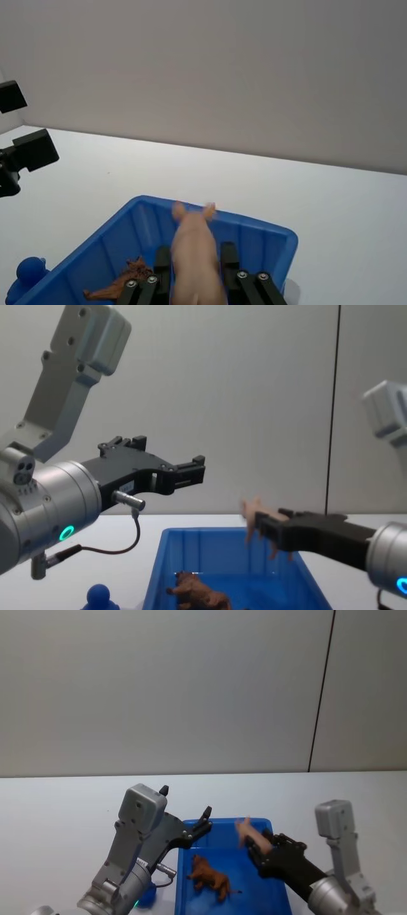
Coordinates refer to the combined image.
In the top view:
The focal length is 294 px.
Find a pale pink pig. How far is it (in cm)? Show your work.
Position in the image: (195, 260)
Edges: (172, 258), (217, 257)
Apparent size = √((217 − 172)² + (258 − 257)²) = 45 px
Actual size ≈ 2.4 cm
Depth = focal length × actual size / apparent size = 294 × 2.4 / 45 = 15.7 cm
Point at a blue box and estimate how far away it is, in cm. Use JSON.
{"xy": [118, 238], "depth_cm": 30.0}
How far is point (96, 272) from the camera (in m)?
0.277
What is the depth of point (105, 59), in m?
0.582
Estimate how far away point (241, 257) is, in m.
0.293
